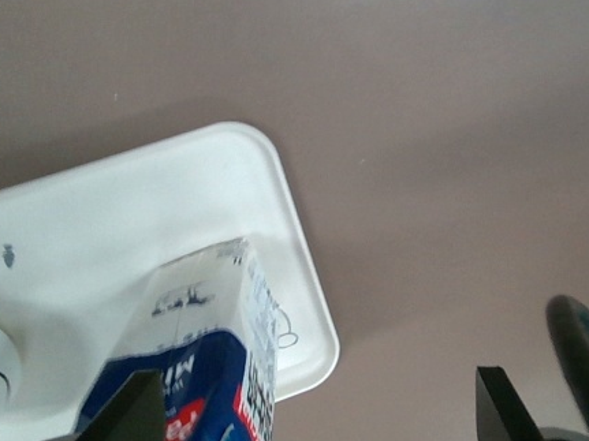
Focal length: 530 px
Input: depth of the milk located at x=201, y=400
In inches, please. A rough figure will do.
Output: about 8 in
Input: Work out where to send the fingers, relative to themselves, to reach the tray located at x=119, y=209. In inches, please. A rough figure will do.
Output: left by 6 in; up by 1 in; forward by 8 in
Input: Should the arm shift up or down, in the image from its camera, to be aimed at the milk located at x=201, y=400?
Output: down
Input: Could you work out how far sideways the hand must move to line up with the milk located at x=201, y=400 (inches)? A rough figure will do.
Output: left by 2 in
